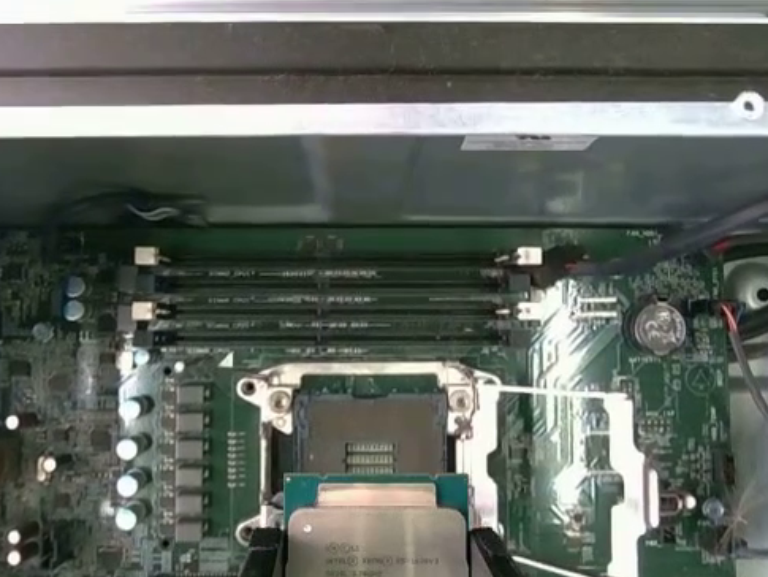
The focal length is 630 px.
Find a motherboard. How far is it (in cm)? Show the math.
Position in the image: (168, 371)
Edges: (18, 441), (727, 413)
Span in pixels = √((727 − 18)² + (441 − 413)²) = 710 px
Actual span ≈ 28.0 cm
Distance from the camera = focal length × actual span ÷ span in pixels = 630 × 28.0 ÷ 710 = 24.8 cm
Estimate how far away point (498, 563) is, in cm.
12.8
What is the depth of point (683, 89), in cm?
10.2
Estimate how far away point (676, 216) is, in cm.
23.5
